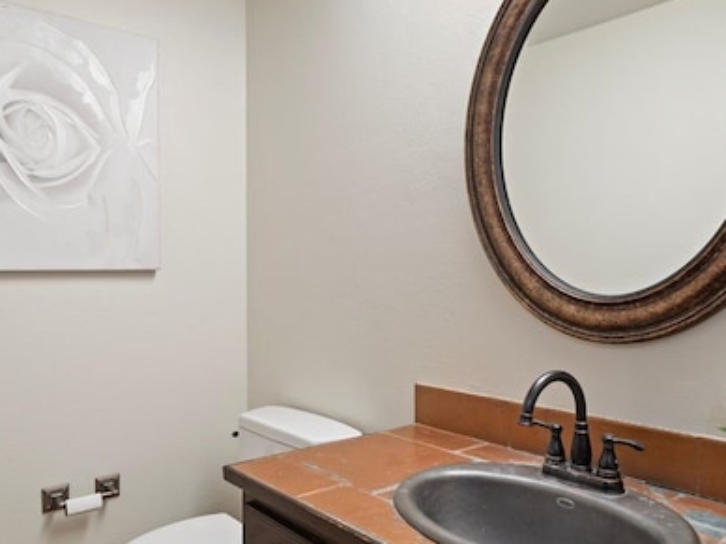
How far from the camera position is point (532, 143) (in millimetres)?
1341

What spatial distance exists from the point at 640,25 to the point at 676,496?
36.5 inches

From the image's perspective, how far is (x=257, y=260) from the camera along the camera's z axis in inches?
90.7

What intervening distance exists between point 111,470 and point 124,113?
4.19ft

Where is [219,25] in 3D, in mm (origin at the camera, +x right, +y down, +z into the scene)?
(-571, -986, 2311)

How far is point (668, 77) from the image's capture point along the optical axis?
3.69 feet

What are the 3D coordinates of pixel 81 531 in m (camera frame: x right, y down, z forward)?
(-0.98, 0.91, 1.97)

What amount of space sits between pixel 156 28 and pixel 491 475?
1.94m

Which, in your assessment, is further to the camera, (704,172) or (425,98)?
(425,98)

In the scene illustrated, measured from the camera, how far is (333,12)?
1.93 m

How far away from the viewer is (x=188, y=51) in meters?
2.22

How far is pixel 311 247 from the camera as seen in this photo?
2011mm

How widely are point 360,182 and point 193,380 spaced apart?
1056 mm

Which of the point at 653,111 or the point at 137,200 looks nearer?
the point at 653,111

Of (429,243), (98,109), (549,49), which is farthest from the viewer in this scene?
(98,109)

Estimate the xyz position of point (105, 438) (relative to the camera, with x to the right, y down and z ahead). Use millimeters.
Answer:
(-914, 594, 2020)

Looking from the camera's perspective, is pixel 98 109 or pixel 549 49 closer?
pixel 549 49

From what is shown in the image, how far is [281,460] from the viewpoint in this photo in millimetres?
1255

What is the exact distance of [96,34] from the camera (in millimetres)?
1994

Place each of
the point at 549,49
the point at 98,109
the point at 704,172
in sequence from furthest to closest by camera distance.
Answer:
the point at 98,109
the point at 549,49
the point at 704,172

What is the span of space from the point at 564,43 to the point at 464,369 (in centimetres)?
80

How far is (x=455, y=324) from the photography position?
1.50 m

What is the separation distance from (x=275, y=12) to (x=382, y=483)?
1817 mm
